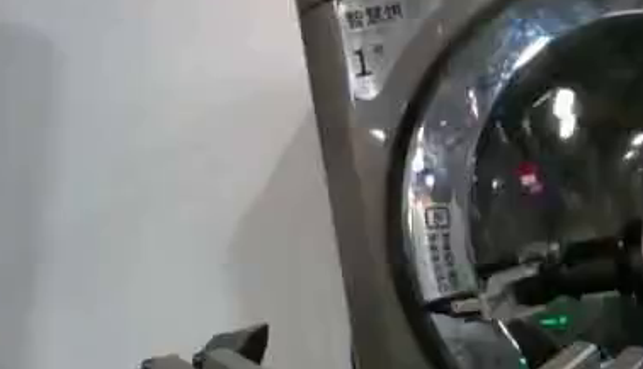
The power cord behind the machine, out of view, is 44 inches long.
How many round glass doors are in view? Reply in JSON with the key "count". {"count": 1}
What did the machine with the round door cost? Can't tell from the photo.
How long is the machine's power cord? The power cord is 44 inches long.
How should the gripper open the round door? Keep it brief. Grip its edge and pull gently.
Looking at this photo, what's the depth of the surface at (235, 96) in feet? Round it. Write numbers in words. Five feet.
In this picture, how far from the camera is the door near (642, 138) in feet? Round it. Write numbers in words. Two feet.
